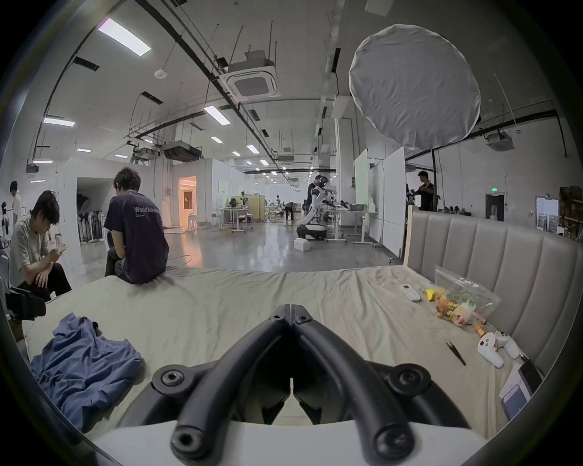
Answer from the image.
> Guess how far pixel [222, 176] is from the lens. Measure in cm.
694.8cm
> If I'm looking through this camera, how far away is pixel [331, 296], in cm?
67.9cm
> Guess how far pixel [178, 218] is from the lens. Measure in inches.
252.0in
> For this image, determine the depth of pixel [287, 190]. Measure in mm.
7094mm
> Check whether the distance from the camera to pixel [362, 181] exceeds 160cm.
yes
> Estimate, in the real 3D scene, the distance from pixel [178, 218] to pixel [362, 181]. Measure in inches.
279.7in
